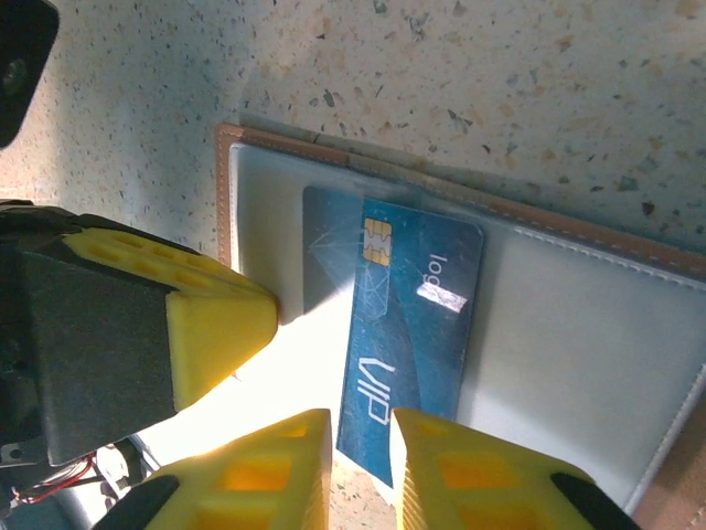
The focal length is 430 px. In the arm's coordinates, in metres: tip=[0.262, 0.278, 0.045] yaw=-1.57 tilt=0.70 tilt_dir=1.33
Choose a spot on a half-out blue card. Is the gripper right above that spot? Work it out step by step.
Half-out blue card: at (413, 321)
Spot straight below the gripper: (423, 380)
Error right in the picture: about -0.003 m
Error up in the picture: about 0.015 m
Picture right, in the arm's axes = (cos(yaw), sin(yaw)) = (cos(-1.57), sin(-1.57)) = (0.001, -1.000)
Picture up, in the arm's axes = (-sin(yaw), cos(yaw)) = (1.000, 0.001)
Move = error right * picture right + error up * picture up = -0.003 * (0.001, -1.000) + 0.015 * (1.000, 0.001) = (0.015, 0.003) m
Goal = tip + move = (0.262, 0.278) + (0.015, 0.003) = (0.277, 0.281) m
Length of the move = sqrt(0.015^2 + 0.003^2) = 0.015 m
Lined up (within 0.02 m)? 0.015 < 0.02, so yes
